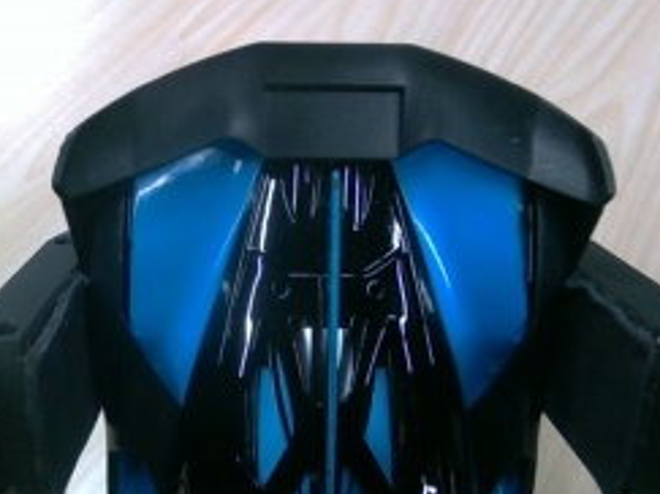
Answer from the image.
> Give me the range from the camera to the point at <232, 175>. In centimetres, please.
7.0
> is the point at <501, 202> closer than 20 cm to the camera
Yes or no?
Yes
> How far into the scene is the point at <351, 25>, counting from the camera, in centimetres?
29.1
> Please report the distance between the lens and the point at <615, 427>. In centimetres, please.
7.1
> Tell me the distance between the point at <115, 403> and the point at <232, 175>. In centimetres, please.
3.4
